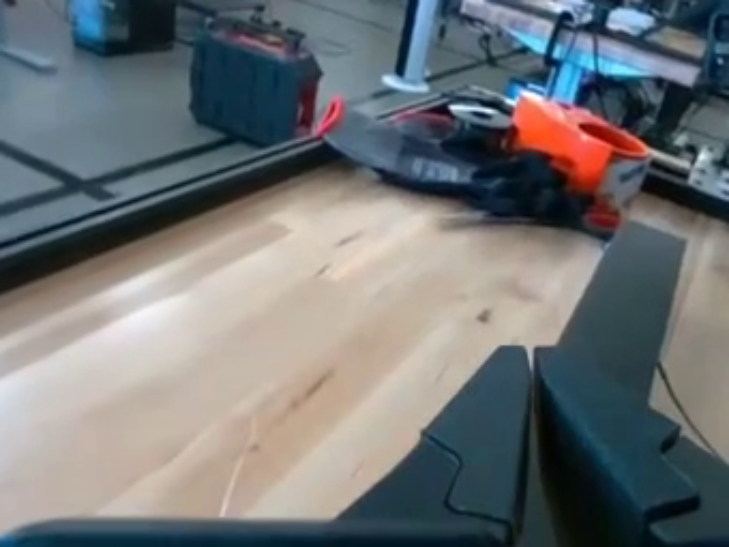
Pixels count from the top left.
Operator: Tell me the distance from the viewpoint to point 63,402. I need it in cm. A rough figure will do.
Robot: 32cm.
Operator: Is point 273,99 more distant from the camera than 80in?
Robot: Yes.
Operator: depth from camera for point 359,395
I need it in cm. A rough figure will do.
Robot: 36cm.
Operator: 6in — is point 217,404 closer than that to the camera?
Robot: No.
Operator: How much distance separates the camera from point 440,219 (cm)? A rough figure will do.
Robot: 55cm.
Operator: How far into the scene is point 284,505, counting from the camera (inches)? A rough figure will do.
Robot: 11in.
